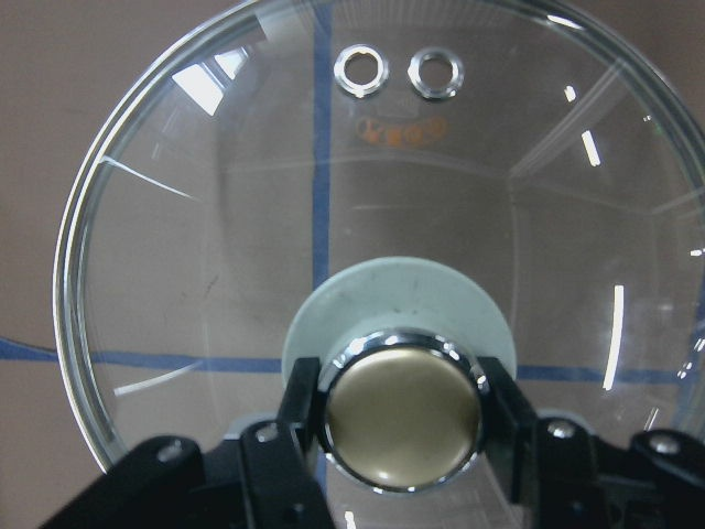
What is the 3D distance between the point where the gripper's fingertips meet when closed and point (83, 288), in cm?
12.0

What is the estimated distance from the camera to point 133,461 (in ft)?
0.329

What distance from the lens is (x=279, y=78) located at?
0.966ft

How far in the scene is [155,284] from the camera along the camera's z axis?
32.6 cm

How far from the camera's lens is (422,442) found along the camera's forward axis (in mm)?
126

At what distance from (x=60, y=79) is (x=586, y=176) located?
0.313 meters

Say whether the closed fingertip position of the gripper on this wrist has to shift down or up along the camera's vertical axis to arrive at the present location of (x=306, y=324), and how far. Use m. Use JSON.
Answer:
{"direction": "up", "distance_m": 0.021}

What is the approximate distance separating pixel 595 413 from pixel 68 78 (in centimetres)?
38.8

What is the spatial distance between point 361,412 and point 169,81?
0.422 ft

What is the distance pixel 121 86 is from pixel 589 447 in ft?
0.994

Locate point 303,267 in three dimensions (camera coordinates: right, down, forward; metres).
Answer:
(-0.036, 0.003, 0.323)

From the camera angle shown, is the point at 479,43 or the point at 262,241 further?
the point at 262,241

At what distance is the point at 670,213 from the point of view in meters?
0.302

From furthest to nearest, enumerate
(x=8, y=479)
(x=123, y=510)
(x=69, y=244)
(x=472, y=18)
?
(x=8, y=479) > (x=472, y=18) > (x=69, y=244) > (x=123, y=510)

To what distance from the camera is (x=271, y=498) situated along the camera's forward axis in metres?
0.081

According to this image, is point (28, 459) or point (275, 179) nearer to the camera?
point (275, 179)

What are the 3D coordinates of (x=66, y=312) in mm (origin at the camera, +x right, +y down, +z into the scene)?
(-106, 18, 186)

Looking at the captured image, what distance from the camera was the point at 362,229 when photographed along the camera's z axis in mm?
317

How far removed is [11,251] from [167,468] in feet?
0.961

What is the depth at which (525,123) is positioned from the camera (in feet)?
0.975

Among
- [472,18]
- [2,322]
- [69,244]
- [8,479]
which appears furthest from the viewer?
[8,479]

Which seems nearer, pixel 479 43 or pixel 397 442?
pixel 397 442

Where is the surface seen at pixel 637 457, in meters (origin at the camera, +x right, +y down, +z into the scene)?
(0.053, 0.038, 0.099)

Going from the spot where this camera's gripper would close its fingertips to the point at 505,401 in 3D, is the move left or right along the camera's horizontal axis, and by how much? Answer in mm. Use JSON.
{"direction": "right", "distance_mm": 23}

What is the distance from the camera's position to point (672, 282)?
0.316m

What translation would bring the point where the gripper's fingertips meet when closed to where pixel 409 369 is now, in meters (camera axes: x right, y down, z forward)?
(0.000, -0.013, -0.037)

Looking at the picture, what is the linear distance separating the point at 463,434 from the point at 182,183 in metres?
0.245
